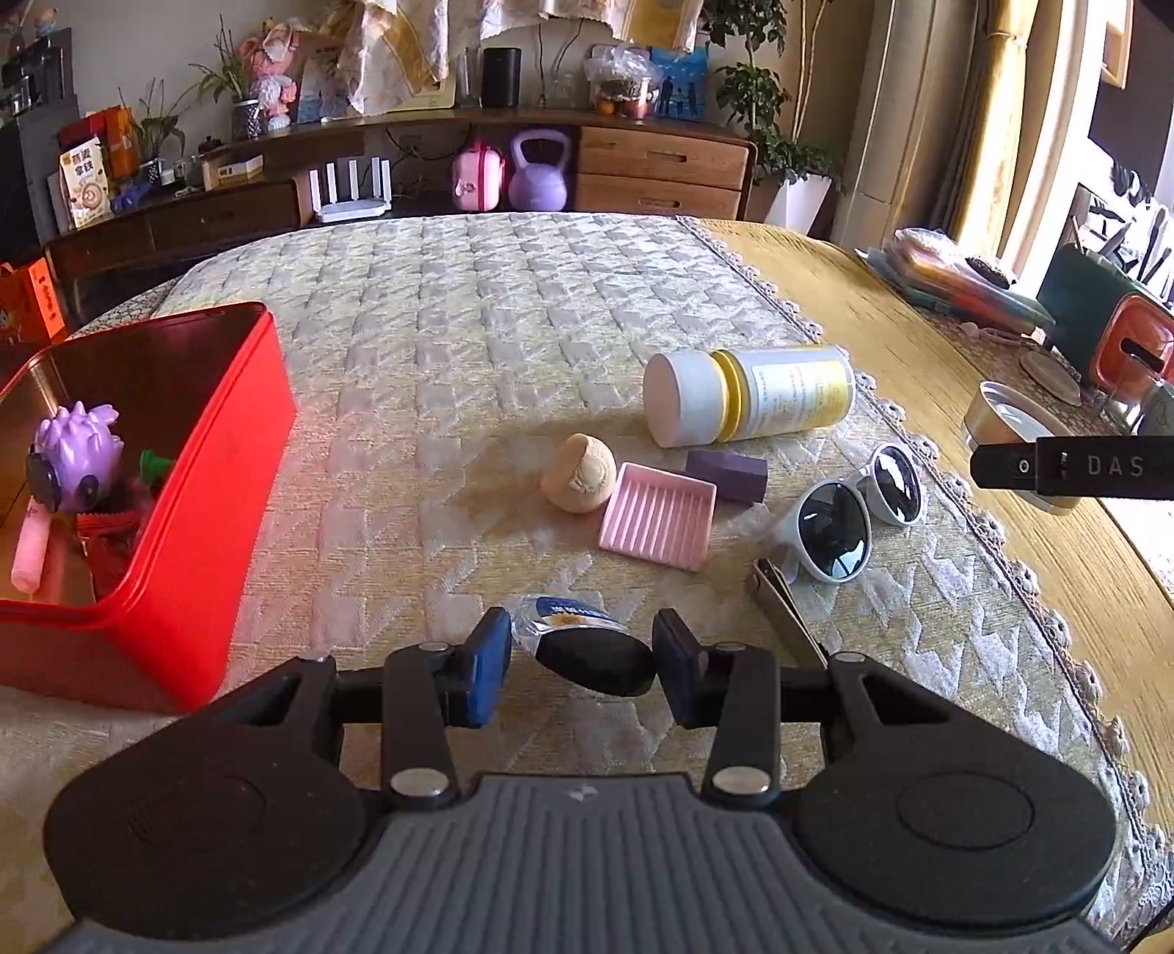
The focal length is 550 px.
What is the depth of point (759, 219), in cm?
152.4
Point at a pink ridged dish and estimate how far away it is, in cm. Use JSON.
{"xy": [658, 518], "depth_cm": 22.6}
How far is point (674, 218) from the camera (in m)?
0.550
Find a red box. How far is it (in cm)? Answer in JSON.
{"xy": [197, 385], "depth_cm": 24.8}
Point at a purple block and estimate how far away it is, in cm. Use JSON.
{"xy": [739, 478], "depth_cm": 23.2}
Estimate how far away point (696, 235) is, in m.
0.513
